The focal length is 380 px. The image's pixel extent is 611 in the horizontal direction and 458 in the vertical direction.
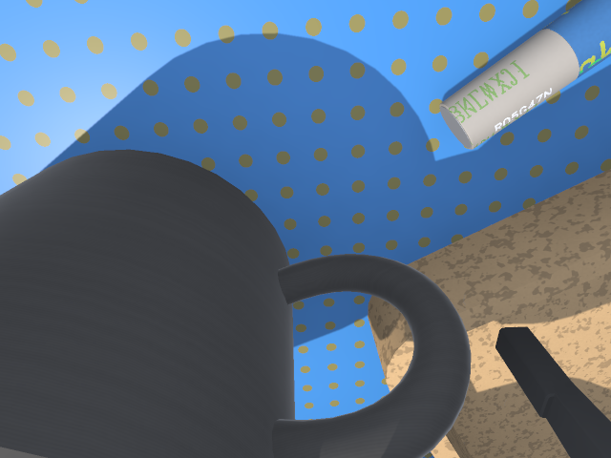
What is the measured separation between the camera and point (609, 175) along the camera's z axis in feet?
0.36

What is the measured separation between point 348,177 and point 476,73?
4.2cm

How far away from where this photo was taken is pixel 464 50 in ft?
0.31

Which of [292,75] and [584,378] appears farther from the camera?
[584,378]

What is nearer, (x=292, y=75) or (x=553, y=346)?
(x=292, y=75)

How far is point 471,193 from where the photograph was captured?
4.44 inches

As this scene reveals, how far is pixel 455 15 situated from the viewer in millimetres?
91

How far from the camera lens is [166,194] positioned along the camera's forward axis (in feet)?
0.28

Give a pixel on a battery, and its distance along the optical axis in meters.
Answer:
(531,72), 0.085 meters

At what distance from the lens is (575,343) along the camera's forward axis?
140 mm

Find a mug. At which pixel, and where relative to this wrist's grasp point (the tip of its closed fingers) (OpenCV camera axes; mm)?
[189, 323], offset (-29, -24, -67)

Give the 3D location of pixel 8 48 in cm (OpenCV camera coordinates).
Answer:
(-7.1, -4.3, 9.0)

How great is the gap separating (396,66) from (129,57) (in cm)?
6.6

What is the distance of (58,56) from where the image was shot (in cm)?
9.1

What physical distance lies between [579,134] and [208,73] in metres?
0.10

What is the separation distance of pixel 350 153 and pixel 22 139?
88mm

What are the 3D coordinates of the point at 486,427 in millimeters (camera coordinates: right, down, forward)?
(78, 86, 162)

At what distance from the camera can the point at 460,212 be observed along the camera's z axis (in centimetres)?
11.6
